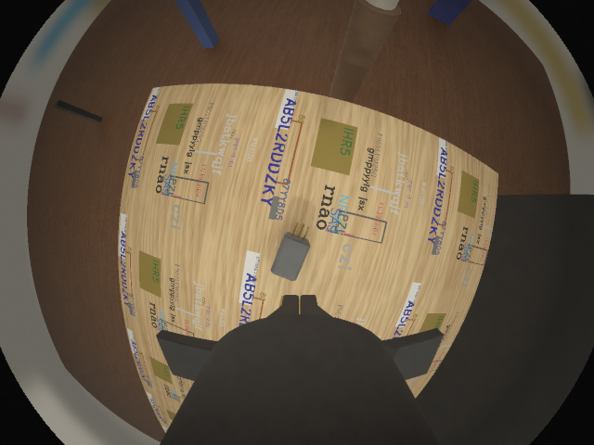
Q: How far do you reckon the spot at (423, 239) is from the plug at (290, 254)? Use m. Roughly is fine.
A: about 0.18 metres
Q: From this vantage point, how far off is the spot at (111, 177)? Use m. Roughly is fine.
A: about 1.00 metres
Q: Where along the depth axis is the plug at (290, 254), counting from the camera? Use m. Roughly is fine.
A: about 0.20 metres
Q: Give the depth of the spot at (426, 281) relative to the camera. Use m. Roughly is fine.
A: about 0.24 metres
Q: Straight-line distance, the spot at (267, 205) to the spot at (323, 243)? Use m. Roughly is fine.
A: about 0.08 metres
